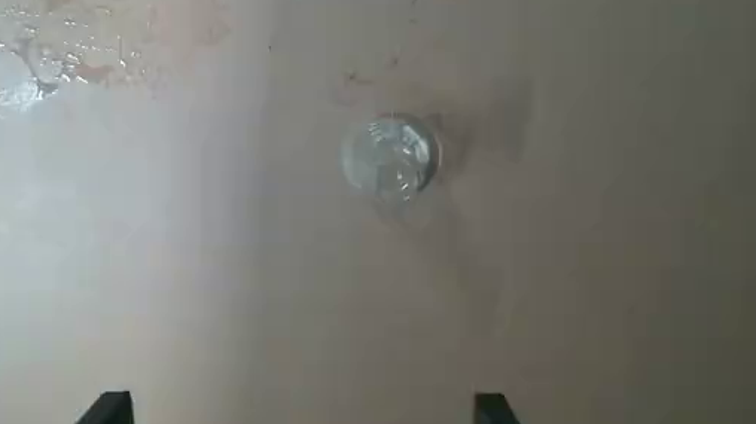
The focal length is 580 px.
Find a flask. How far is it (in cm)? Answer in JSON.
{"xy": [389, 158], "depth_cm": 58.8}
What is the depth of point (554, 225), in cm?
59.8
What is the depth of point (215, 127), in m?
0.590
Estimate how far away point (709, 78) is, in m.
0.564
